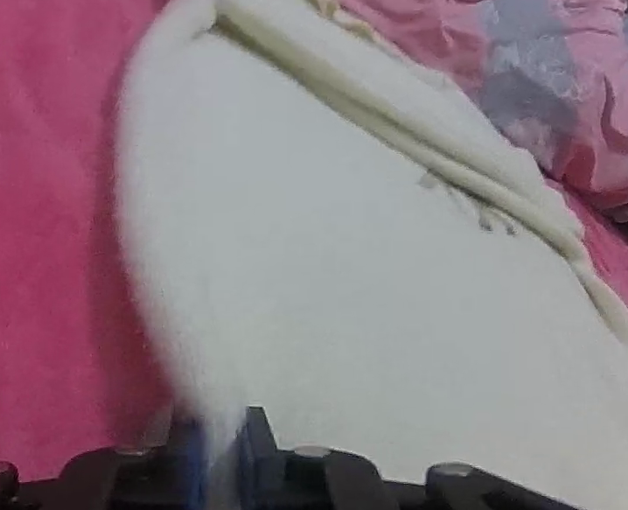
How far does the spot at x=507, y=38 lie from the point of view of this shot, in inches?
29.5in

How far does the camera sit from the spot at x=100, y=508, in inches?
3.1in

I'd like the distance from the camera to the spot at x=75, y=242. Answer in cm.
18.4cm

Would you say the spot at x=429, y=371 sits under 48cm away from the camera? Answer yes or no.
yes

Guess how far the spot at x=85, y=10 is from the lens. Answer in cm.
30.2cm

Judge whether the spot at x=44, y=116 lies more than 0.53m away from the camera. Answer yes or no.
no

